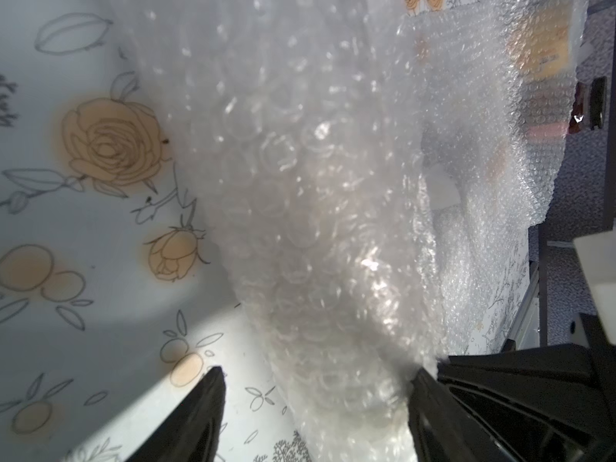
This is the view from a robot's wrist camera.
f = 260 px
Quick one: depth of the spot at (605,90)?

about 29.8 centimetres

What's the camera's distance to the spot at (82,298)?

about 8.4 centimetres

How far into the scene is the spot at (508,40), counting from the camera?

about 30.9 centimetres

Hey, which is nearer the camera, the spot at (448,101) or the spot at (482,435)?

the spot at (482,435)

The spot at (184,266) is how far from the camera?

about 10.2 centimetres

Work out how far the spot at (41,21) is from the spot at (82,298).

about 7.6 centimetres

What's the camera's distance to the spot at (41,21)?

about 7.4 centimetres

